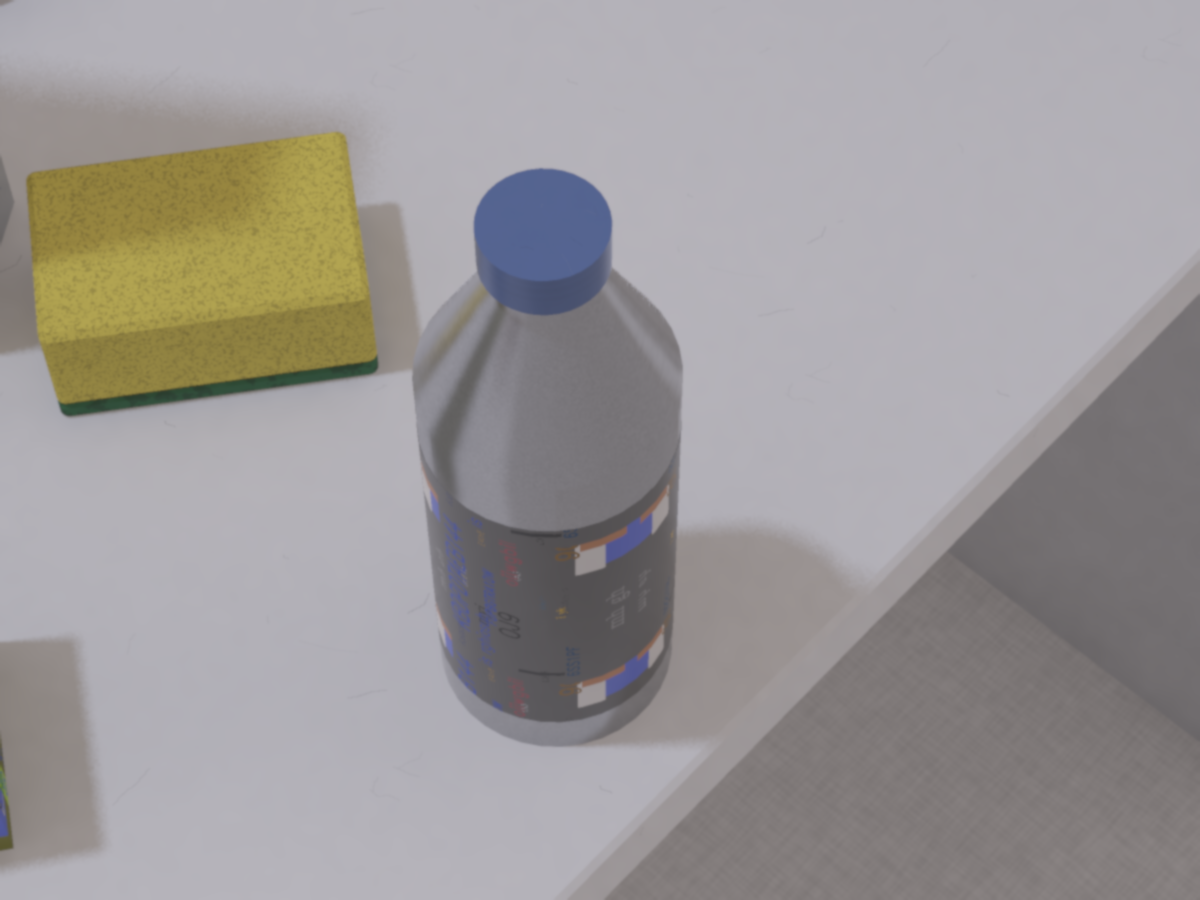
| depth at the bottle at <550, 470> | 0.651m. |
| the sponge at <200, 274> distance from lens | 0.800m. |
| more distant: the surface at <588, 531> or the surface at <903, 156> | The surface at <903, 156>. |
